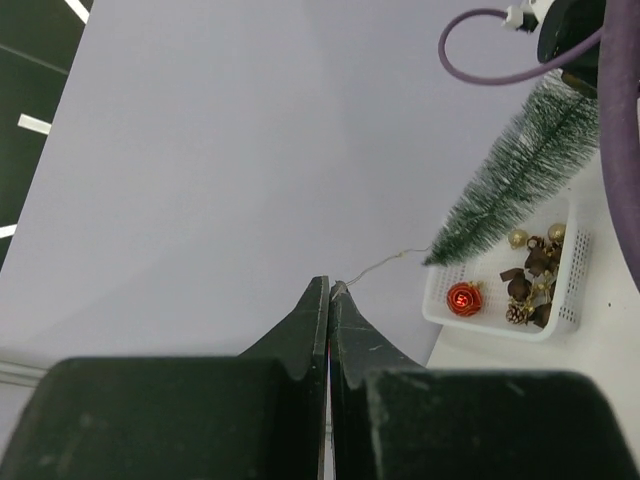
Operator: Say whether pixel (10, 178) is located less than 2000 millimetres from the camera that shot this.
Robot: Yes.
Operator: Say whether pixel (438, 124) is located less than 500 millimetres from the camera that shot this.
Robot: No.
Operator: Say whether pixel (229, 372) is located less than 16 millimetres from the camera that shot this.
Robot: No.
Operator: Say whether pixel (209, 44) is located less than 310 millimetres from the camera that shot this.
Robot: No.
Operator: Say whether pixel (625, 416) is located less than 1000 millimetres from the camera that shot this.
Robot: Yes.
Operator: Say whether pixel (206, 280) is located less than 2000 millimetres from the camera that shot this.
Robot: Yes.
